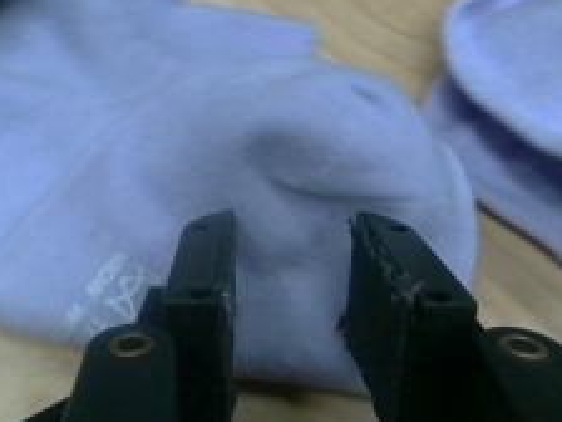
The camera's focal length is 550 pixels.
Q: Report the point-to-point distance between the spot at (375, 177) and the spot at (249, 408). I need it in cm.
A: distance from the spot at (375, 177) to the spot at (249, 408) is roughly 5.0cm
Q: How far off is the spot at (96, 182) from whoever took this picture, in cm?
A: The range from the camera to the spot at (96, 182) is 10.0cm.
Q: Can you tell how far the spot at (249, 408) is from the camera, in cm?
A: The estimated depth of the spot at (249, 408) from the camera is 10.3cm.
